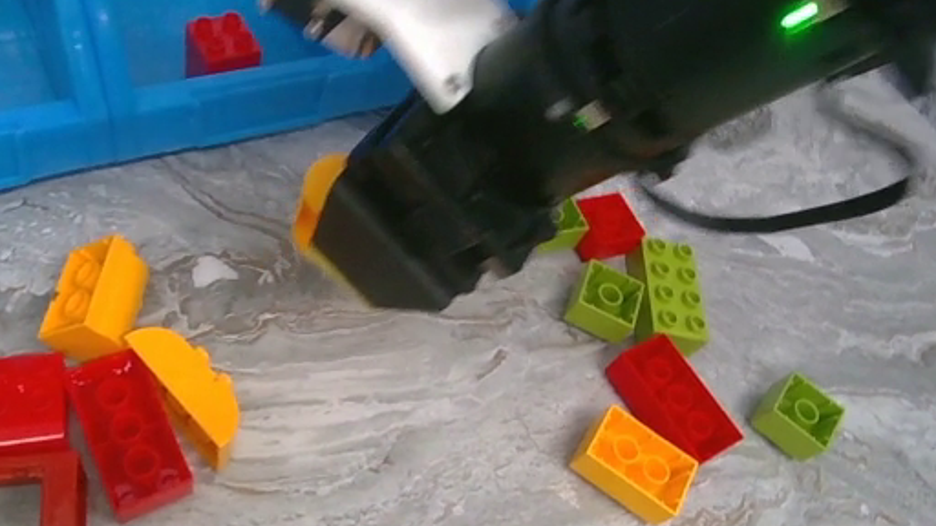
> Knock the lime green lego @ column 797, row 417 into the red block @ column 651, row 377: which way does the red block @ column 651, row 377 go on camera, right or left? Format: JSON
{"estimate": "left"}
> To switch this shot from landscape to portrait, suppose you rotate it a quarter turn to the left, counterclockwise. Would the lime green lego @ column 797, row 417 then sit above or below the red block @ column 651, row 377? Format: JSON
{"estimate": "above"}
